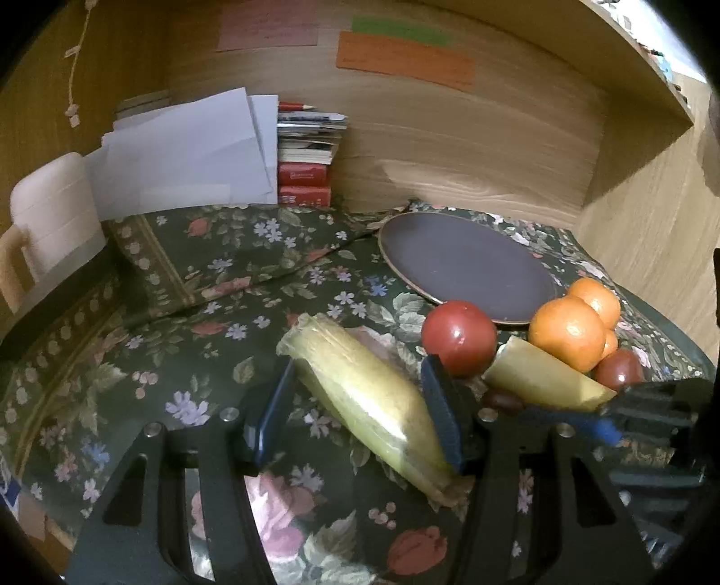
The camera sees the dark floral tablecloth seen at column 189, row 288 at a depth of 20 centimetres.
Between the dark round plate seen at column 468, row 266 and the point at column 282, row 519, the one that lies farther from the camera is the dark round plate seen at column 468, row 266.
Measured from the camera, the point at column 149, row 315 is 15 centimetres away.
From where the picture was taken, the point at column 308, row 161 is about 29 centimetres away.
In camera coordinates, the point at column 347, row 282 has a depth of 23 centimetres.
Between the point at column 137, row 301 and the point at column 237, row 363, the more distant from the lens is the point at column 137, row 301.
